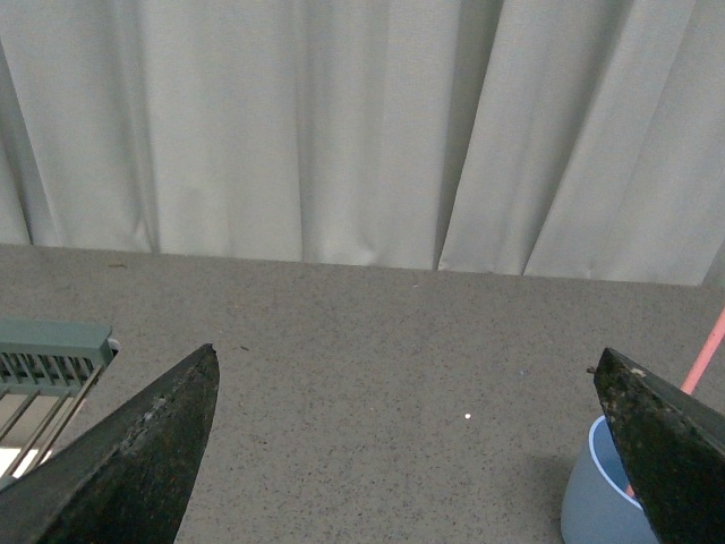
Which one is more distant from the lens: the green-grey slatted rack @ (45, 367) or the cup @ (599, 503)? green-grey slatted rack
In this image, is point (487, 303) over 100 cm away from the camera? No.
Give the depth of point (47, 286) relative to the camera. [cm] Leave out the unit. 57.3
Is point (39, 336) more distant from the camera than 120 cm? No.
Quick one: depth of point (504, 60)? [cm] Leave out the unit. 48.7
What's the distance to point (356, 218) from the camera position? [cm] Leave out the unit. 60.9
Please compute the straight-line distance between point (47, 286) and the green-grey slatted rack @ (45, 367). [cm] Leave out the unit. 12.7
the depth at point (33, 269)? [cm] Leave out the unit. 60.0
